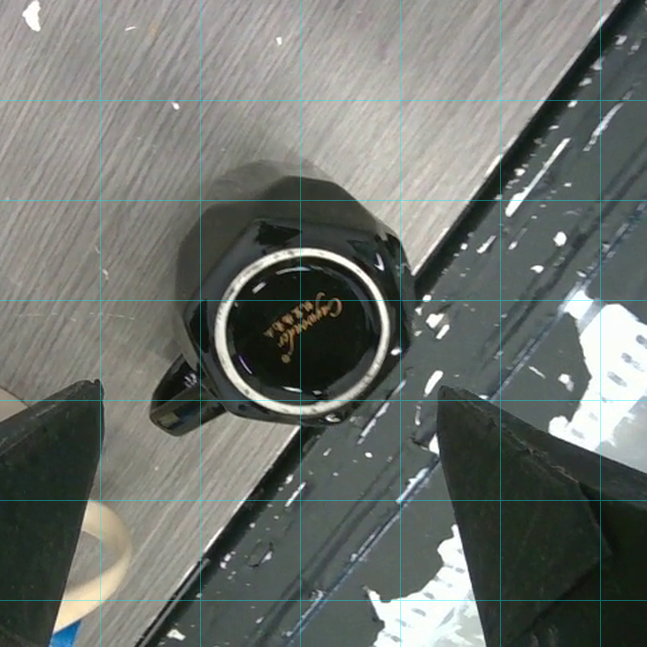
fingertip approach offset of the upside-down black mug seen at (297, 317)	19mm
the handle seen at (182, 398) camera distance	217mm
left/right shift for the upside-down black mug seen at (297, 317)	Right 7mm
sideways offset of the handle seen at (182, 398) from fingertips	Left 33mm
